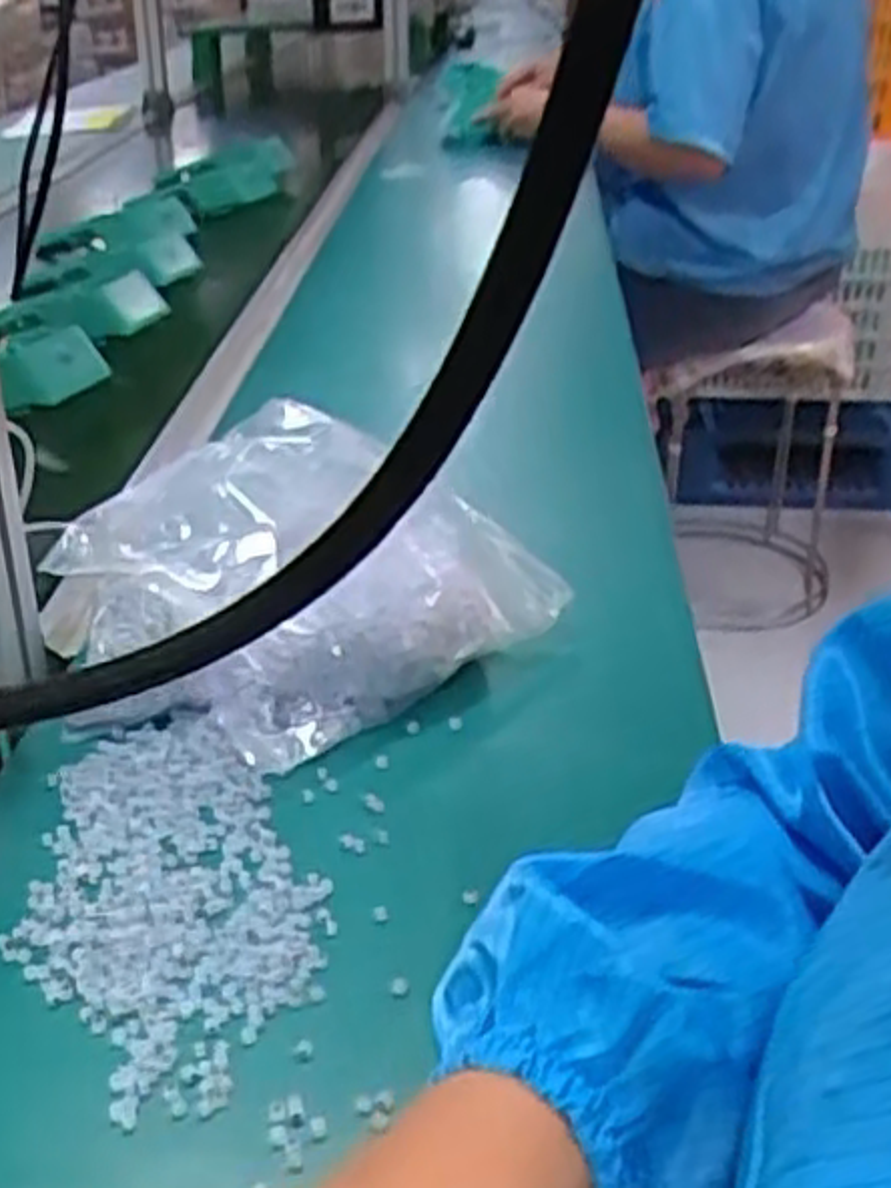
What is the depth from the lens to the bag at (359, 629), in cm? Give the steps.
Edges: (69, 725), (465, 499)
Real size parallel to the image plane ≈ 21.8 cm
Size in pixels = √((465 − 69)² + (725 − 499)²) = 456 px
Focal length ≈ 1270 px
Depth = focal length × real size ÷ size in pixels = 1270 × 21.8 ÷ 456 = 60.7 cm
